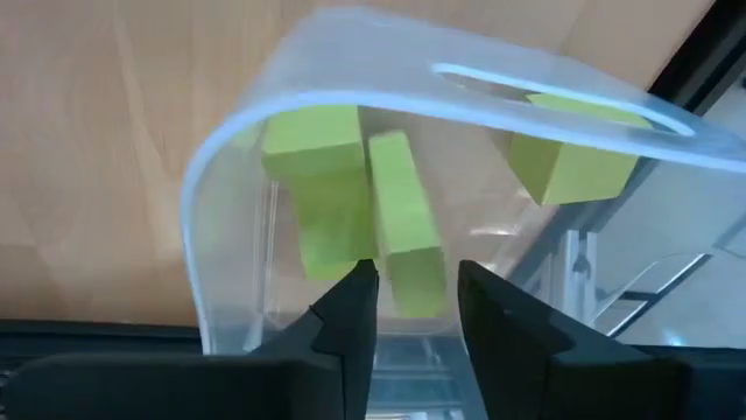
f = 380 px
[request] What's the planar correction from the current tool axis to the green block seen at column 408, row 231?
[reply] left 0.2 cm, up 1.7 cm
